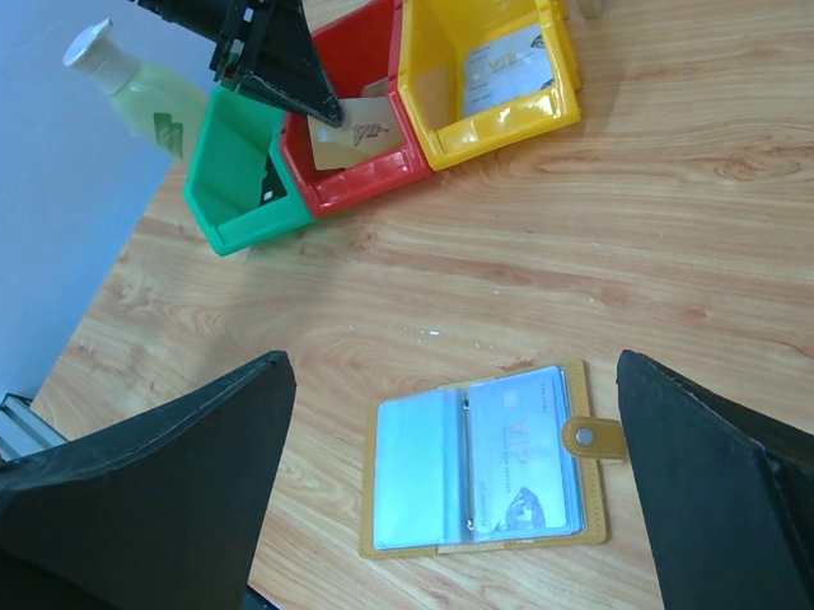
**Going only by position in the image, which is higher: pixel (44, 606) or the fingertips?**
the fingertips

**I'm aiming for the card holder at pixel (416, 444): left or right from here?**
left

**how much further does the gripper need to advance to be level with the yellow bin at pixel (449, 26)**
16.8 in

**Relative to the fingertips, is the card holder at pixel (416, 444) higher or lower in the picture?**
lower

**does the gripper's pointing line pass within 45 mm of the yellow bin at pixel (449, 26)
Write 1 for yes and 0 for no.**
0

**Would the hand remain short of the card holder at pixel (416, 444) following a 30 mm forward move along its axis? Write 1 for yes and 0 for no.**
1

